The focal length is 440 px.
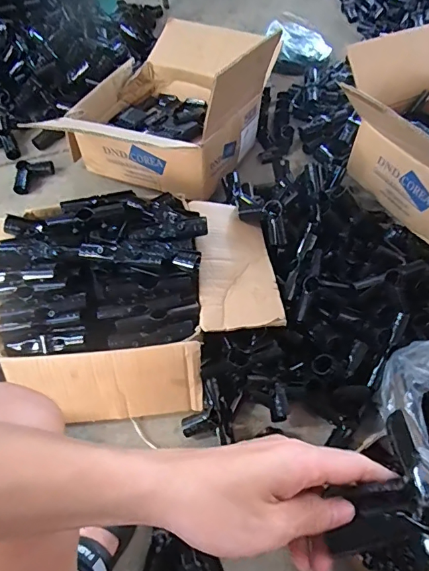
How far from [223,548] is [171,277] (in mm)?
473

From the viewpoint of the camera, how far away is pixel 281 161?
956mm

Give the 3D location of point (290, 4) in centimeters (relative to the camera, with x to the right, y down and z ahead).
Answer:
(25.4, -94.3, 147.1)

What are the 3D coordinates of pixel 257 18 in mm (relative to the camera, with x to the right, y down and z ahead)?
(136, -851, 1392)

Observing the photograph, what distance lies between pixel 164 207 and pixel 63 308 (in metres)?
0.256

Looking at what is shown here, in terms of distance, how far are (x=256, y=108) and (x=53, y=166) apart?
49.2cm

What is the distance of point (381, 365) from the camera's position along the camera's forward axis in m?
0.699

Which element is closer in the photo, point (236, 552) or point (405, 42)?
point (236, 552)

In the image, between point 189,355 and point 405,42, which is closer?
point 189,355

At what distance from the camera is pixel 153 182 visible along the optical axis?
37.80 inches

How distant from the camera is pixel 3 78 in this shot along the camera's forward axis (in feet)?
3.722

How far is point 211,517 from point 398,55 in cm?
99.2

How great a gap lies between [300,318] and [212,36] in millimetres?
800

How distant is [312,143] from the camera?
1.080 meters

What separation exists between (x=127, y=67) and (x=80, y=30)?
194 mm

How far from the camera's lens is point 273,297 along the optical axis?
72.6cm

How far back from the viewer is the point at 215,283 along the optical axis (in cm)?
72.3

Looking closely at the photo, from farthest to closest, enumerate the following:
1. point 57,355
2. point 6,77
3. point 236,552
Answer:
point 6,77, point 57,355, point 236,552

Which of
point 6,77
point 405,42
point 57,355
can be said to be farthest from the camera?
point 6,77

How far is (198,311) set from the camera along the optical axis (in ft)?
2.265

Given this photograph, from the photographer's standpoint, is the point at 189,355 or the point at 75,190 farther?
the point at 75,190

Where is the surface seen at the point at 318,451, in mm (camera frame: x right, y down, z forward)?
(64, 102, 270)

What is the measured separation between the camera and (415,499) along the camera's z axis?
275 millimetres
